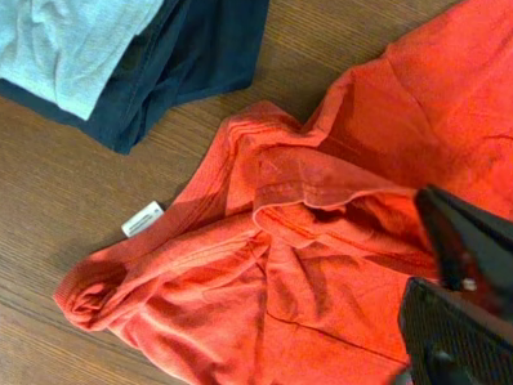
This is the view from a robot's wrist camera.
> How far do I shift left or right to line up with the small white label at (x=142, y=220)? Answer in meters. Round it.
left 0.04 meters
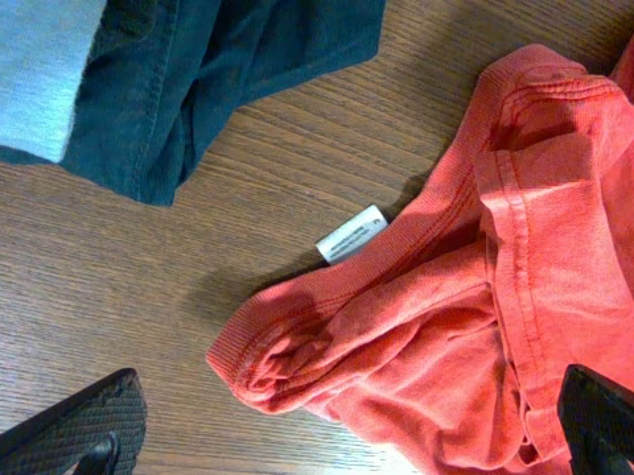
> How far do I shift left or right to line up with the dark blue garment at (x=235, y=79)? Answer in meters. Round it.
left 0.04 meters
